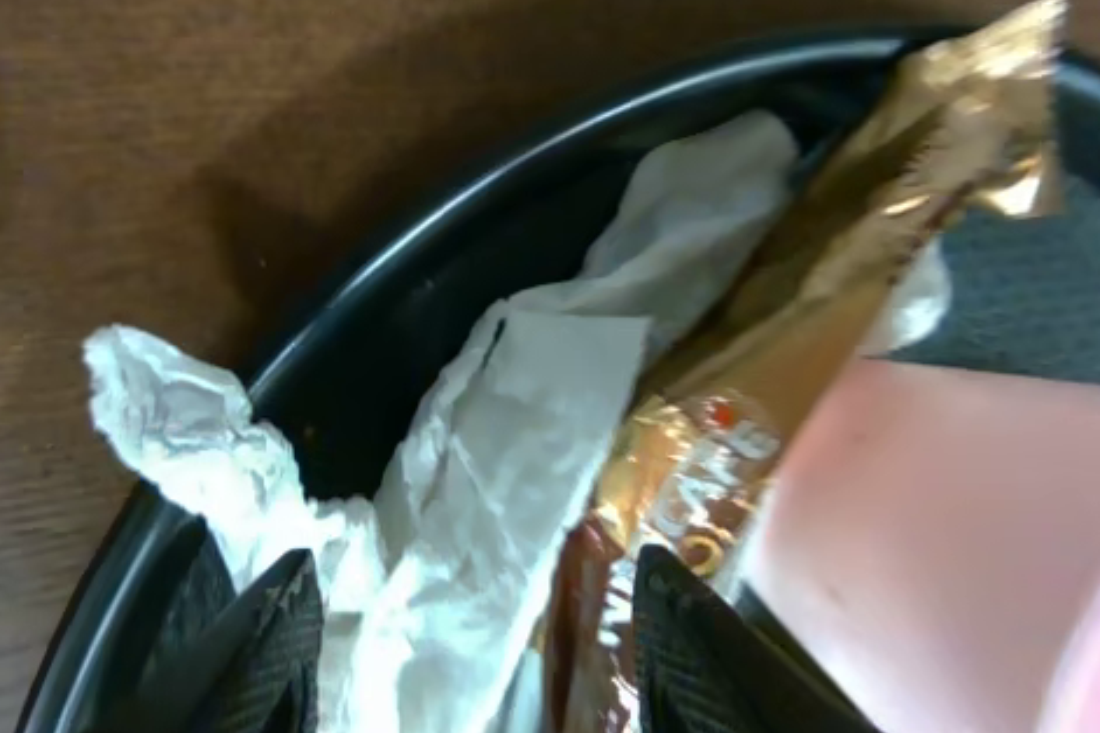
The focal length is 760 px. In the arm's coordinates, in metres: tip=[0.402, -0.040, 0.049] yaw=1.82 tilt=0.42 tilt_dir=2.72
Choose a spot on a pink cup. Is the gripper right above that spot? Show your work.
Pink cup: at (993, 528)
Going straight down, the gripper lands at: (423, 495)
Error right in the image: about 0.067 m
Error up in the image: about 0.006 m (measured in the arm's xy plane; from this camera angle, the point appears below the landing spot)
Image right, in the arm's axes = (cos(yaw), sin(yaw)) = (cos(1.82), sin(1.82)) = (-0.247, 0.969)
Image up, in the arm's axes = (-sin(yaw), cos(yaw)) = (-0.969, -0.247)
Move = error right * image right + error up * image up = 0.067 * (-0.247, 0.969) + 0.006 * (-0.969, -0.247) = (-0.022, 0.063) m
Goal = tip + move = (0.402, -0.040) + (-0.022, 0.063) = (0.380, 0.023) m
Distance to move = sqrt((-0.022)^2 + 0.063^2) = 0.067 m
Lined up (within 0.02 m)? 0.067 >= 0.02, so no
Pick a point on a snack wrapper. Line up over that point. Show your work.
Snack wrapper: at (830, 225)
Going straight down, the gripper lands at: (423, 495)
Error right in the image: about 0.072 m
Error up in the image: about 0.046 m
Image right, in the arm's axes = (cos(yaw), sin(yaw)) = (cos(1.82), sin(1.82)) = (-0.247, 0.969)
Image up, in the arm's axes = (-sin(yaw), cos(yaw)) = (-0.969, -0.247)
Move = error right * image right + error up * image up = 0.072 * (-0.247, 0.969) + 0.046 * (-0.969, -0.247) = (-0.062, 0.058) m
Goal = tip + move = (0.402, -0.040) + (-0.062, 0.058) = (0.340, 0.018) m
Distance to move = sqrt((-0.062)^2 + 0.058^2) = 0.085 m
Already lined up (within 0.02 m)? 0.085 >= 0.02, so no
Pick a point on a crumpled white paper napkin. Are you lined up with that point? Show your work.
Crumpled white paper napkin: at (505, 414)
Going straight down, the gripper lands at: (423, 495)
Error right in the image: about 0.014 m
Error up in the image: about 0.013 m
Image right, in the arm's axes = (cos(yaw), sin(yaw)) = (cos(1.82), sin(1.82)) = (-0.247, 0.969)
Image up, in the arm's axes = (-sin(yaw), cos(yaw)) = (-0.969, -0.247)
Move = error right * image right + error up * image up = 0.014 * (-0.247, 0.969) + 0.013 * (-0.969, -0.247) = (-0.016, 0.010) m
Goal = tip + move = (0.402, -0.040) + (-0.016, 0.010) = (0.386, -0.030) m
Distance to move = sqrt((-0.016)^2 + 0.010^2) = 0.019 m
Lined up (within 0.02 m)? 0.019 < 0.02, so yes
